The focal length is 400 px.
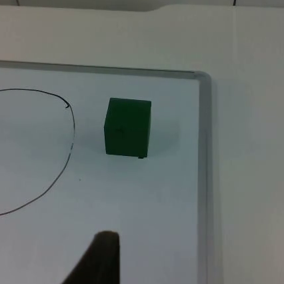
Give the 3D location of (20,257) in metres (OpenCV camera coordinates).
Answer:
(-0.120, 0.113, 0.398)

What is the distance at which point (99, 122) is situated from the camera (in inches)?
20.73

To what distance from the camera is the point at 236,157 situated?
0.489 metres

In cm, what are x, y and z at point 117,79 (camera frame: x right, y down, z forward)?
(-3.5, -9.0, 58.5)

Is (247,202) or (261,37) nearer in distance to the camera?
(247,202)

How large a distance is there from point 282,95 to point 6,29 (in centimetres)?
44.7

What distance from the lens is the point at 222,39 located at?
65.8 centimetres

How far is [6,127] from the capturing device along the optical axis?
0.520 m

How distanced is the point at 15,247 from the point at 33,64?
30.3 cm

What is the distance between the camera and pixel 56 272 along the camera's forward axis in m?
0.387

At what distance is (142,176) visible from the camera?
1.529 ft

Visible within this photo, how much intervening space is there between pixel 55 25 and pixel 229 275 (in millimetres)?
496

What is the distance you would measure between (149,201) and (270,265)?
136mm

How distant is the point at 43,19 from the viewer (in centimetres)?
69.9

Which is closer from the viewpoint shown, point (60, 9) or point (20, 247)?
point (20, 247)

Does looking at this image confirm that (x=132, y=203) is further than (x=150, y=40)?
No

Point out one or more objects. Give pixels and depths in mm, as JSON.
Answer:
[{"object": "green cube", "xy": [129, 127], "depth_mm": 449}]

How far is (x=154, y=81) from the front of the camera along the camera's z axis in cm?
58.2
